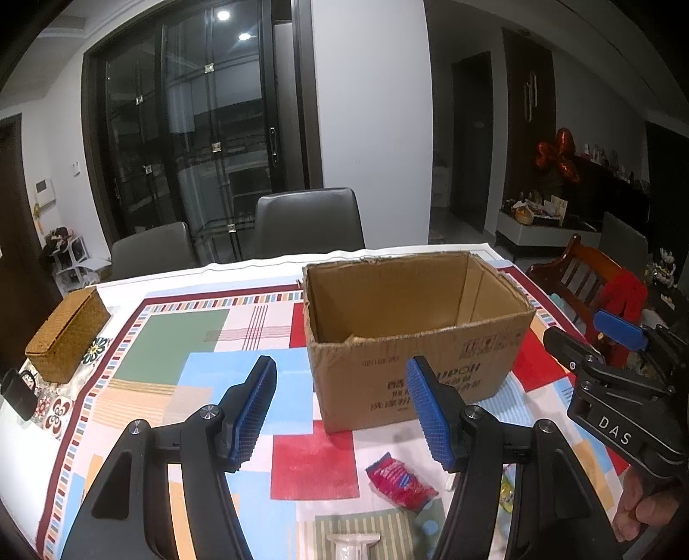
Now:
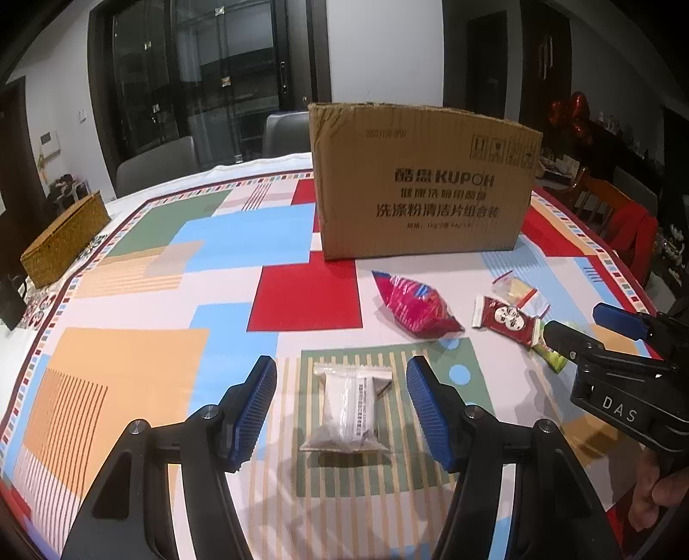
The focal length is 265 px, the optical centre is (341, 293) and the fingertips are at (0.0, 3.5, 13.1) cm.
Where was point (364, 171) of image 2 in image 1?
[359, 387]
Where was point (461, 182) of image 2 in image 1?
[448, 376]
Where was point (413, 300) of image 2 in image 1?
[397, 489]
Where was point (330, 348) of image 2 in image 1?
[336, 514]
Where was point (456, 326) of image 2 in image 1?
[432, 493]
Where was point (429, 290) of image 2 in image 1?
[410, 479]
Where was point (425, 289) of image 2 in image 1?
[407, 479]
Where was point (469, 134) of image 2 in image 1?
[461, 344]
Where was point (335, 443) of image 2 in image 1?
out of view
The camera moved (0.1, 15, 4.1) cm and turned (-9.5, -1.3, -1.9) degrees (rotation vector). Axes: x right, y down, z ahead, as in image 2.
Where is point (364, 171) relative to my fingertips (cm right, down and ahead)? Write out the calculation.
In image 1: (359, 387)
Lens distortion: too large to triangulate
Estimated depth ≈ 20.5 cm
Right of the camera ≈ 1.9 cm
Down from the camera ≈ -10.1 cm
From the fingertips = (right, down, depth) - fingertips = (1.9, -10.1, 20.5) - (0.0, 3.5, 13.1) = (1.9, -13.6, 7.4) cm
Between the fingers? no
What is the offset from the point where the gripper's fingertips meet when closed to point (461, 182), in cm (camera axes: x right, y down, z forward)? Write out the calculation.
In image 1: (448, 376)
Lens distortion: too large to triangulate
Estimated depth ≈ 21.3 cm
Right of the camera ≈ 11.2 cm
Down from the camera ≈ -10.3 cm
From the fingertips = (right, down, depth) - fingertips = (11.2, -10.3, 21.3) - (0.0, 3.5, 13.1) = (11.2, -13.8, 8.2) cm
Between the fingers? no
